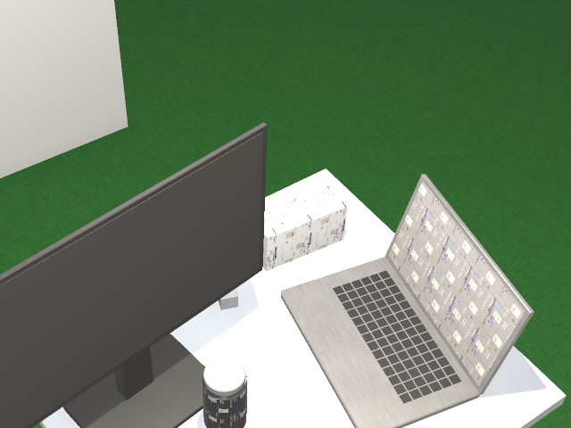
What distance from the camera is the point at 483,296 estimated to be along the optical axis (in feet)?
4.954

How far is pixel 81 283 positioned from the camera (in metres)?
1.236

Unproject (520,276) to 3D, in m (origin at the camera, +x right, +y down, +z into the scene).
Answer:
(0.689, 0.184, 2.729)

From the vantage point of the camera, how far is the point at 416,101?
3.277m

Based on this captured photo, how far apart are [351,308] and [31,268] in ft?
2.207

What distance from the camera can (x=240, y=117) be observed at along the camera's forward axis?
3180 mm

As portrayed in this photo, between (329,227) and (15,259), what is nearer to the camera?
(329,227)

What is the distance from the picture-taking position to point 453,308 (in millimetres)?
1581

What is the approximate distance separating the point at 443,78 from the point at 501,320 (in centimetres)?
202.6

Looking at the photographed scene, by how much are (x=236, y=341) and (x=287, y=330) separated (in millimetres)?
92

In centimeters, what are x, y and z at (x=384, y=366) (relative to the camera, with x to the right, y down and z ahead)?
(16.8, 25.7, 157.3)

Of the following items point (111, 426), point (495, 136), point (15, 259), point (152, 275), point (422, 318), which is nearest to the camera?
point (152, 275)

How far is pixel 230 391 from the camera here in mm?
1392

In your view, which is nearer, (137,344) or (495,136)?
(137,344)

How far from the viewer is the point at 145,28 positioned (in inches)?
138.40

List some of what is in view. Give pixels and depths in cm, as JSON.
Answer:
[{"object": "jar", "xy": [225, 393], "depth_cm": 139.2}, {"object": "box", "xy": [302, 226], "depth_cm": 169.1}]

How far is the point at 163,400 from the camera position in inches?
59.55

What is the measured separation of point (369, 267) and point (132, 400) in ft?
1.648
